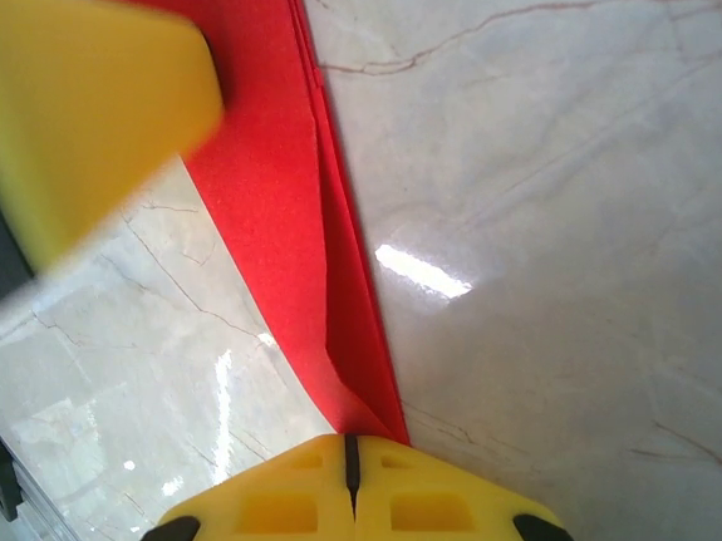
Q1. Point x=496, y=506: less than 0.041 m from camera?
(a) No
(b) Yes
A1. a

Q2. How long would a straight line from point x=515, y=315 to point x=526, y=348 be?
A2. 0.005 m

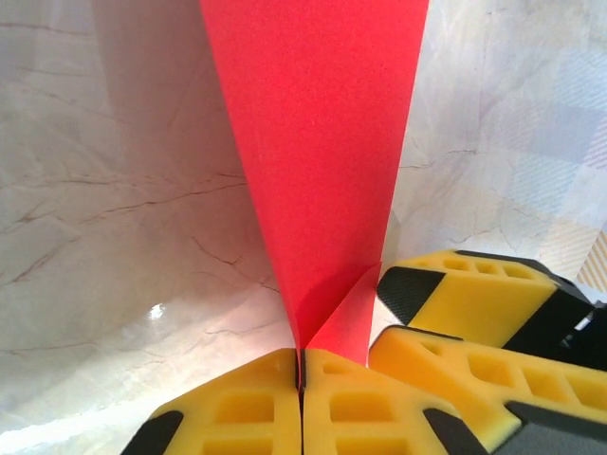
Q3. Point x=257, y=43: less than 0.04 m from camera?
(a) No
(b) Yes
A3. a

Q4. How long would a straight line from point x=227, y=245 to point x=171, y=361 be?
(a) 0.036 m
(b) 0.024 m
A4. a

